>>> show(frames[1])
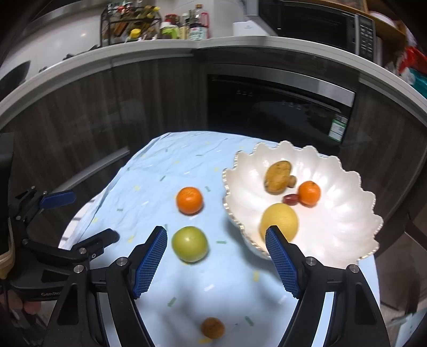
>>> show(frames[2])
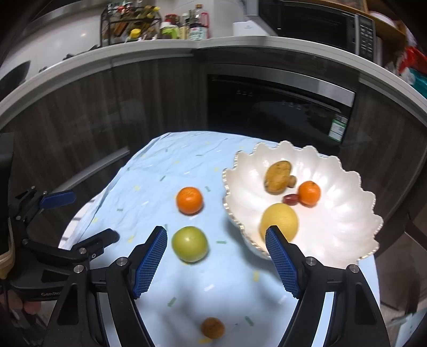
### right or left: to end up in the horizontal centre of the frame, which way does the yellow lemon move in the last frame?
Left.

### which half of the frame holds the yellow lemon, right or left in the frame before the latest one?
Right.

